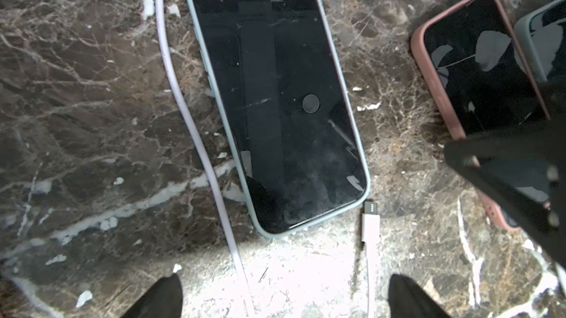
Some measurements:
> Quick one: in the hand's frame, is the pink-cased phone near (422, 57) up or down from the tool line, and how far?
up by 5.1 centimeters
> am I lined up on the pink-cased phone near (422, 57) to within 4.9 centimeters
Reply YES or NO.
NO
